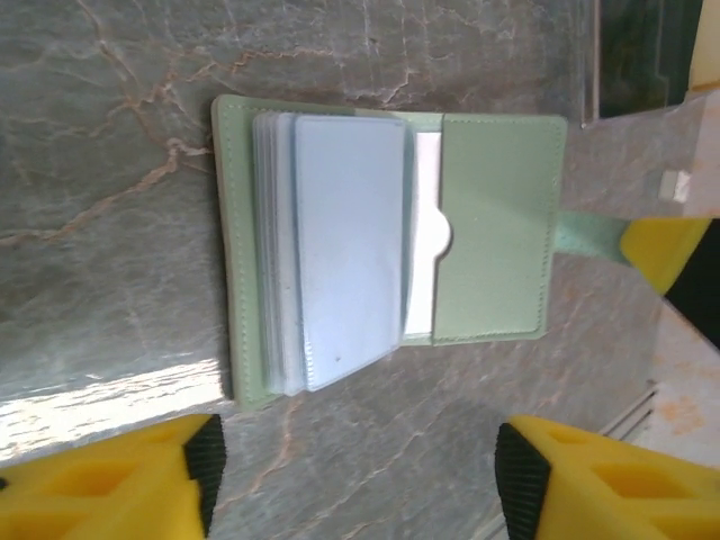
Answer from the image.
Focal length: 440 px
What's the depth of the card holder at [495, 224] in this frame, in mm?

Close to 200 mm.

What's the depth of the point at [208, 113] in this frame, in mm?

Close to 132 mm.

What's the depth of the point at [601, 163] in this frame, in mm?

Close to 350 mm.

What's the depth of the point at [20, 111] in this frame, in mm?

Close to 103 mm.

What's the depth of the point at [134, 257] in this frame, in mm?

Close to 125 mm.

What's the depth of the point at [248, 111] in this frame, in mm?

Close to 141 mm.

